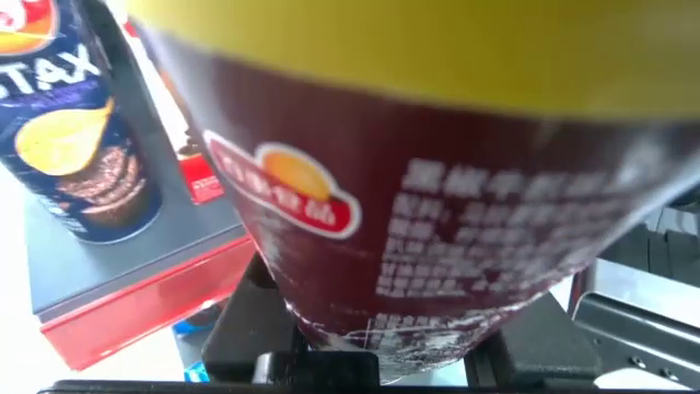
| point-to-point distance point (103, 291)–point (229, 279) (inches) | 3.1 |
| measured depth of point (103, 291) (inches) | 8.9 |
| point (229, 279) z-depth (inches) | 10.6 |
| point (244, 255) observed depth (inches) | 10.6 |
